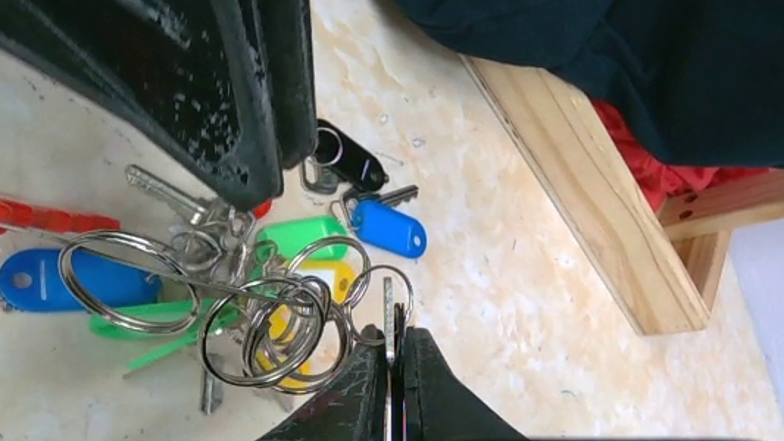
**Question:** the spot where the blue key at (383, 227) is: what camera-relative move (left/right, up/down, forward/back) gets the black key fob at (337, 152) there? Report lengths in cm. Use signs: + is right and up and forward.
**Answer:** [2, -3, 1]

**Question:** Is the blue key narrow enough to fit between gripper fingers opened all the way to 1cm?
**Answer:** no

